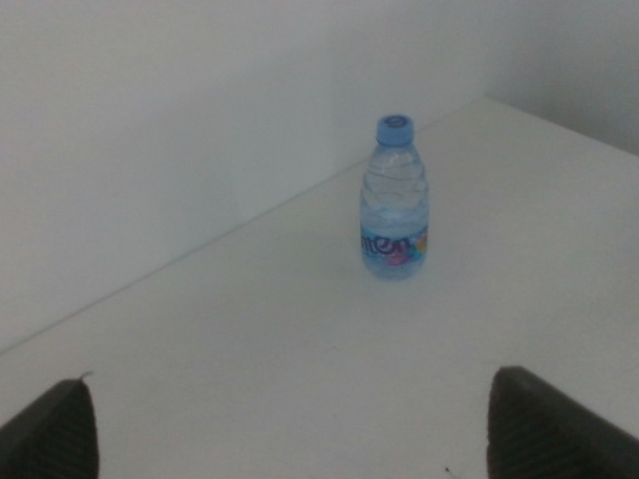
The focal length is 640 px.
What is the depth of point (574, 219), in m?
0.686
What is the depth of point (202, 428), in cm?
54.5
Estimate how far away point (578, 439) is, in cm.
8.8
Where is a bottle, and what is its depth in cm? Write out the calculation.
Position in the image: (396, 199)
Endpoints: (394, 115), (394, 279)
Apparent span = 279 - 115 = 164 px
Real span ~ 15.9 cm
Depth = focal length * real span / apparent span = 640 * 15.9 / 164 = 62.0 cm
